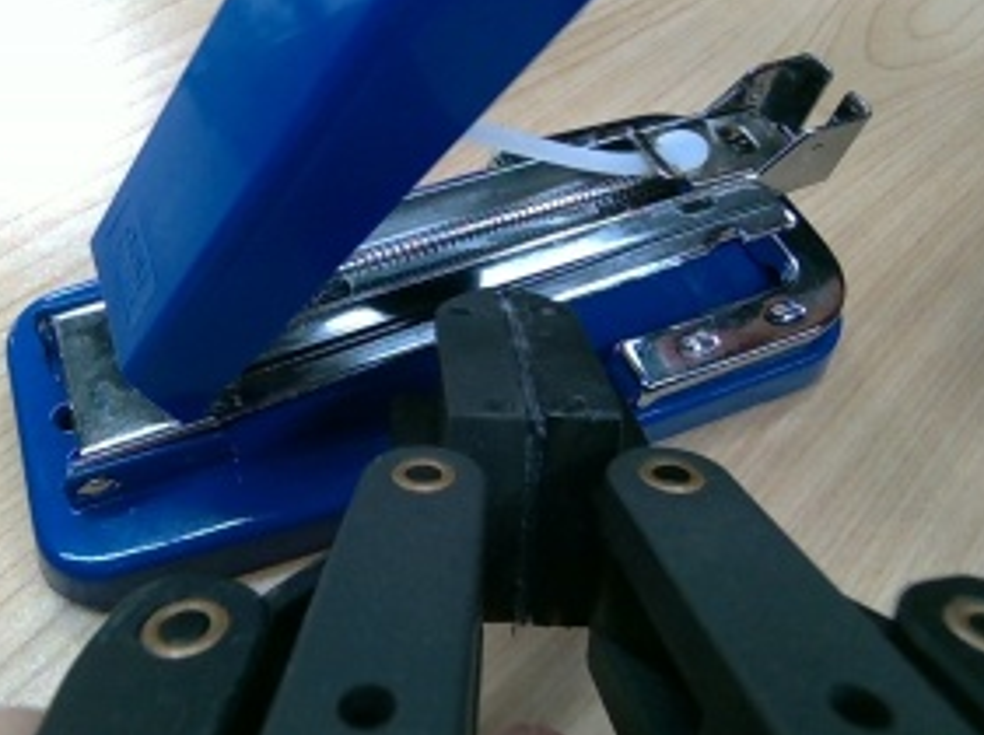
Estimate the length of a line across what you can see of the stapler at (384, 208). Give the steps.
True size ≈ 12.8 cm
Endpoints: (13, 330), (822, 66)
Size in the image = √((822 - 13)² + (330 - 66)²) = 851 px
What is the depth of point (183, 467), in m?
0.10
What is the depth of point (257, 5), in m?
0.07
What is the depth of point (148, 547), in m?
0.10
